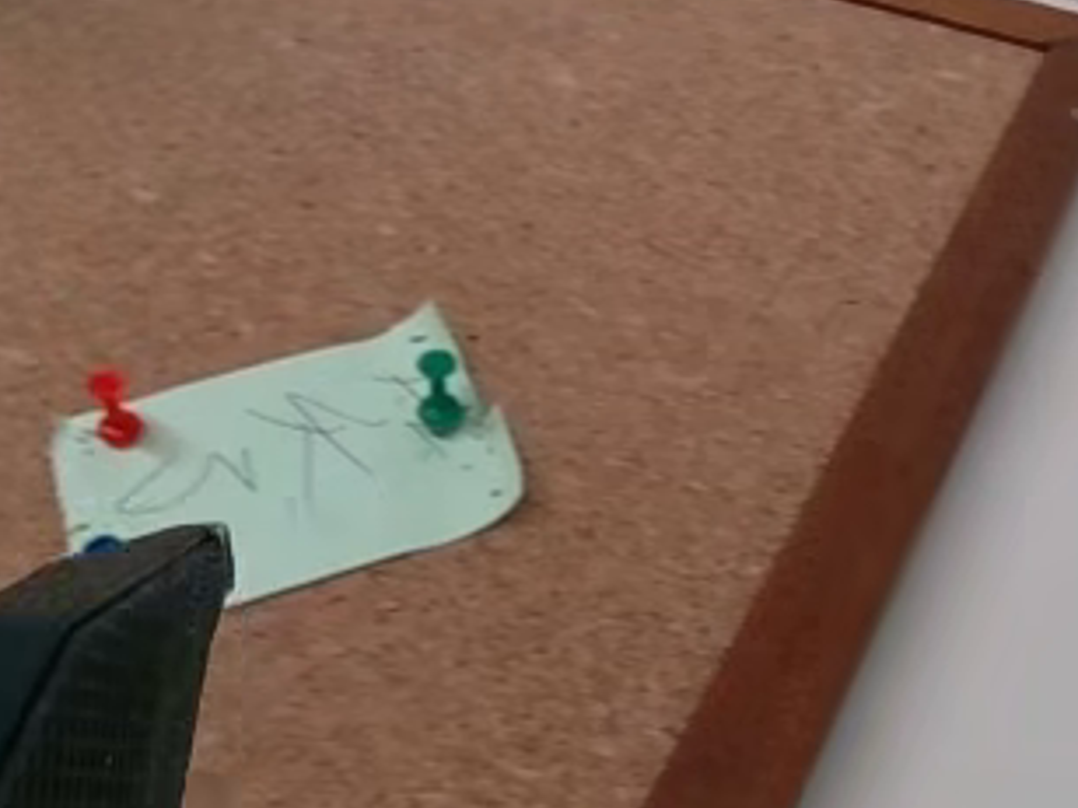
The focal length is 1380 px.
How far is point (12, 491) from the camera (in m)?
0.234
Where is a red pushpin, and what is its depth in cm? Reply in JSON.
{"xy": [124, 424], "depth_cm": 24.1}
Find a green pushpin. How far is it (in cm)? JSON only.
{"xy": [442, 414], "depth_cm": 24.0}
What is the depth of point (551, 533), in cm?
22.6
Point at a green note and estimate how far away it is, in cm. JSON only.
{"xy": [323, 473], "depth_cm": 23.6}
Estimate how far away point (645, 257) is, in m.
0.273
